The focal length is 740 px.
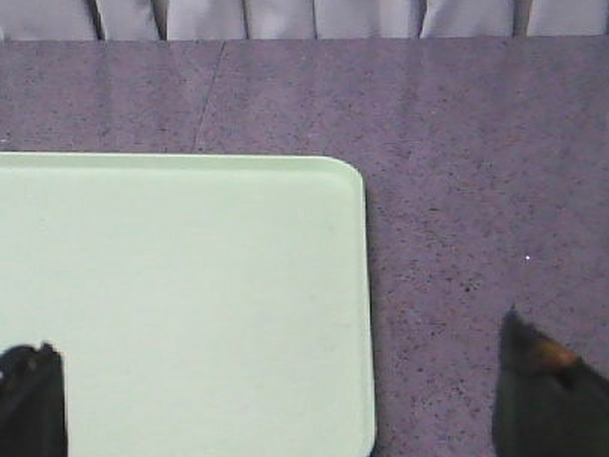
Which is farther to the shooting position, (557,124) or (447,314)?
(557,124)

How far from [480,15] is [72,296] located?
1.642 ft

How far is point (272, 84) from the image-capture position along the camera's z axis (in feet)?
2.14

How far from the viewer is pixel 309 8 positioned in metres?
0.73

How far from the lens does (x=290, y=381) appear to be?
38.4cm

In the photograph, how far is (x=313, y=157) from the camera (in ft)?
1.73

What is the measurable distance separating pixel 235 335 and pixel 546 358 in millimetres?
316

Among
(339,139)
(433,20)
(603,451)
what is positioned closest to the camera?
(603,451)

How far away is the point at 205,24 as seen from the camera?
28.95 inches

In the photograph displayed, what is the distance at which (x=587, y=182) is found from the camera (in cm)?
52.9

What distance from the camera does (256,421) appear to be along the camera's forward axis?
364 millimetres

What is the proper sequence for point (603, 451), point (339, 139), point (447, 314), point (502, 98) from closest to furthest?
point (603, 451) → point (447, 314) → point (339, 139) → point (502, 98)

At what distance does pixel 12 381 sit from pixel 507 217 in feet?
1.43

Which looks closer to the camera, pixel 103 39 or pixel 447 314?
pixel 447 314

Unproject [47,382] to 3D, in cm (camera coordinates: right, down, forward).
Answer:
(-3.7, 2.2, 10.7)

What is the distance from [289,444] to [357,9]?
49.8 centimetres

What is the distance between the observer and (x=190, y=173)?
20.79 inches

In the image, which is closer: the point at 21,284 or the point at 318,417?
the point at 318,417

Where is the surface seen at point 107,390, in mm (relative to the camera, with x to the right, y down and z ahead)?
(-100, 82, 377)

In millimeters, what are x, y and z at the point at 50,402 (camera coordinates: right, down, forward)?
(-38, 26, 109)

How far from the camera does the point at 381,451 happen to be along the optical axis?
35.5cm

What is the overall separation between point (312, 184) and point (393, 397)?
7.36 inches

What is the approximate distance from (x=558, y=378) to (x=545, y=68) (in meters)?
0.62
